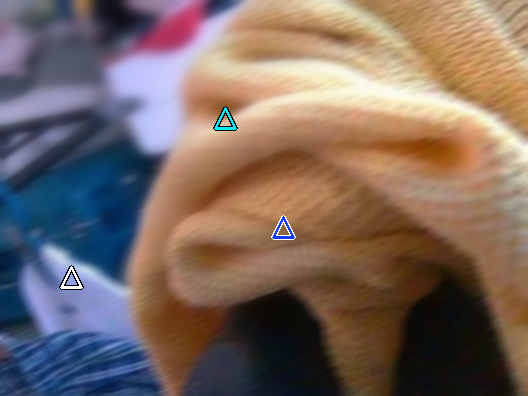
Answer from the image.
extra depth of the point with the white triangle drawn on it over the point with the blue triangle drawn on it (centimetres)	58
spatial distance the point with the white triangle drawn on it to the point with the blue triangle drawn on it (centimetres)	62
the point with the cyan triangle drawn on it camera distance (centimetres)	7
